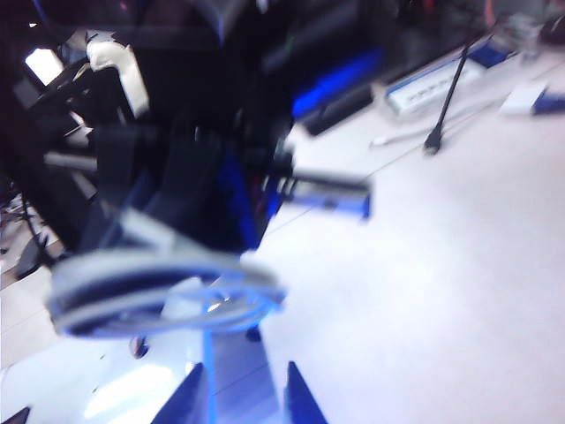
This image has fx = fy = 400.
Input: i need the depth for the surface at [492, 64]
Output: The distance from the camera to the surface at [492, 64] comes out to 604 millimetres.
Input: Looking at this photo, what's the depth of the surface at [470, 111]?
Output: The surface at [470, 111] sits 576 millimetres from the camera.
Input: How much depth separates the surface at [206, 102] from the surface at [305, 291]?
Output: Compared with the surface at [206, 102], the surface at [305, 291] is farther from the lens by 274 millimetres.
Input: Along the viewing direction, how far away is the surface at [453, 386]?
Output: Measured from the camera, the surface at [453, 386] is 311 millimetres away.
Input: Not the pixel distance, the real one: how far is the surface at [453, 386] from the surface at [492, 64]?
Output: Taking depth into account, the surface at [453, 386] and the surface at [492, 64] are 493 millimetres apart.
